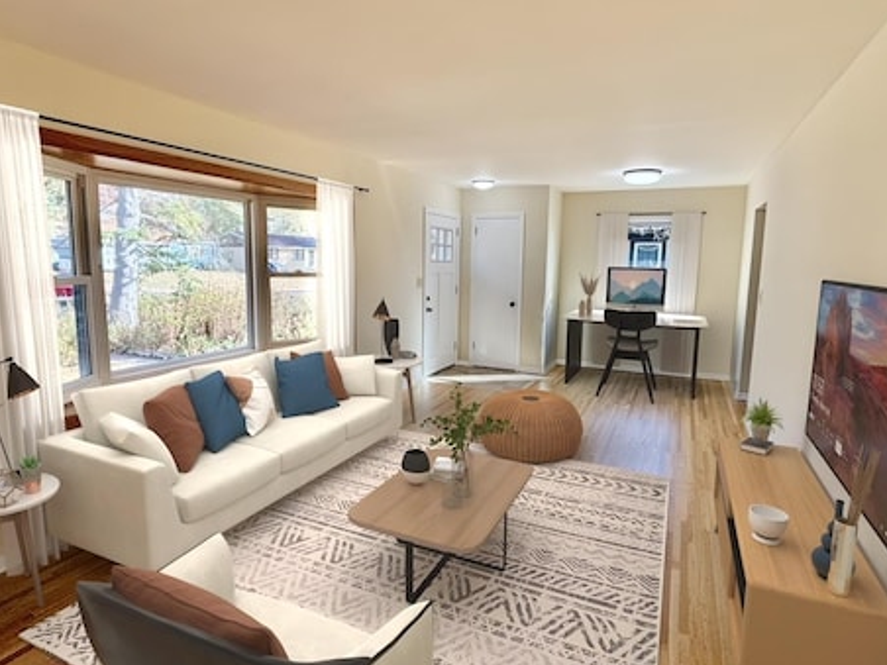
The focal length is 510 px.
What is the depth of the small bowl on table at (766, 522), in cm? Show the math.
Endpoints: (747, 519), (789, 519)
Real size ~ 14.7 cm
Size in the image = 789 - 747 = 42 px
Distance from the camera = focal length * real size / size in the image = 510 * 14.7 / 42 = 178.5 cm
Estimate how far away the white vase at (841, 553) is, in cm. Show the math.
Endpoints: (846, 522), (838, 596)
Real size ~ 21.9 cm
Size in the image = sqrt((846 - 838)**2 + (596 - 522)**2) = 74 px
Distance from the camera = focal length * real size / size in the image = 510 * 21.9 / 74 = 150.9 cm
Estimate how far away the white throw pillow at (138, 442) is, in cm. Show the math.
Endpoints: (98, 419), (178, 473)
Real size ~ 44.2 cm
Size in the image = sqrt((178 - 98)**2 + (473 - 419)**2) = 97 px
Distance from the camera = focal length * real size / size in the image = 510 * 44.2 / 97 = 232.4 cm
